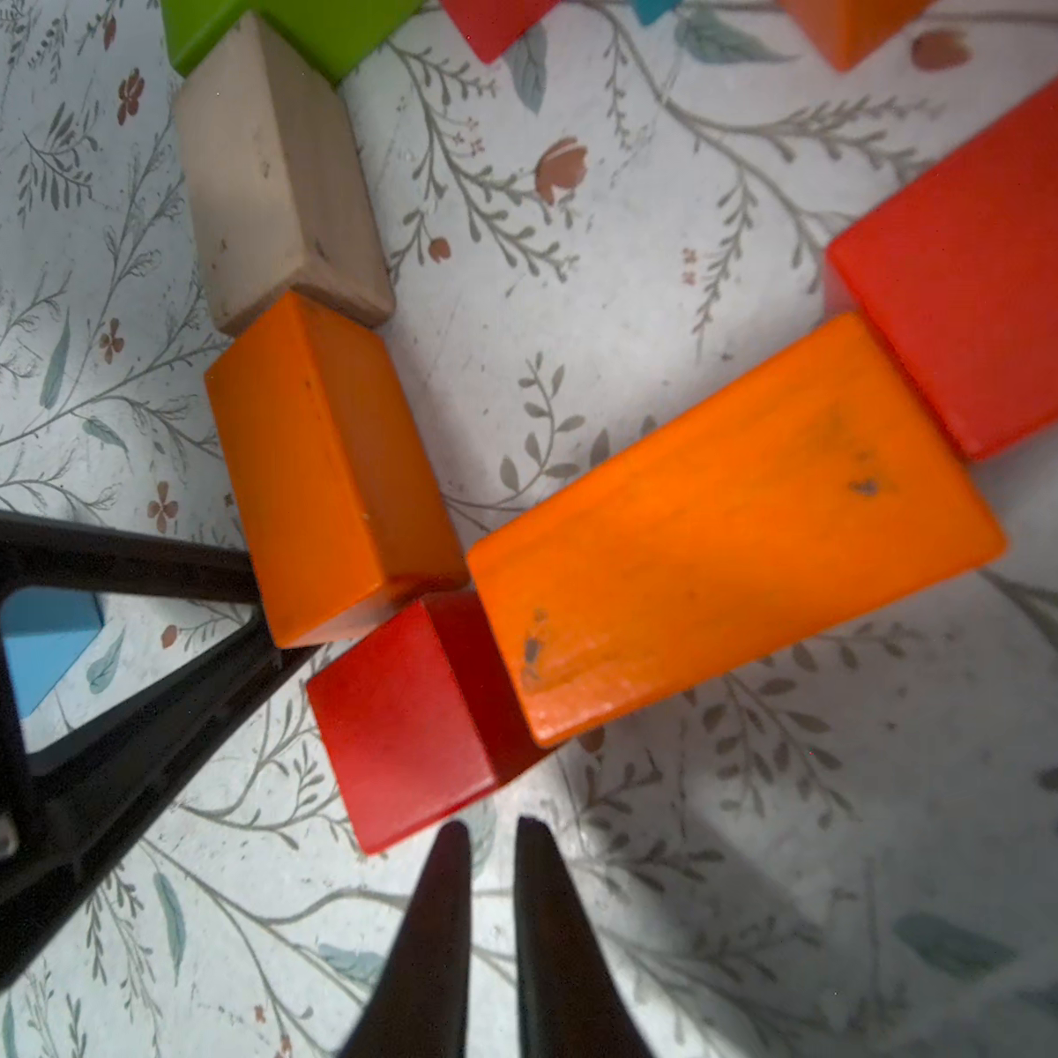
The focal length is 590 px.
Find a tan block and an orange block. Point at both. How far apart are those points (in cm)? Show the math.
Tan block: at (272, 175), depth ≈ 11.9 cm
Orange block: at (318, 467), depth ≈ 10.8 cm
Difference in the image plane ≈ 5.7 cm
Depth difference = 11.9 - 10.8 = 1.1 cm
Distance = √(difference in the image plane² + depth difference²) = √(5.7² + 1.1²) = 5.8 cm
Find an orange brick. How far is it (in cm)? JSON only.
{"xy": [730, 521], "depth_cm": 7.3}
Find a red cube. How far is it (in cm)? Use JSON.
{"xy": [411, 725], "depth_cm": 9.3}
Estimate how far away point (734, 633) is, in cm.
7.2
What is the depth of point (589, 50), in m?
0.119
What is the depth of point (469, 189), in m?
0.131
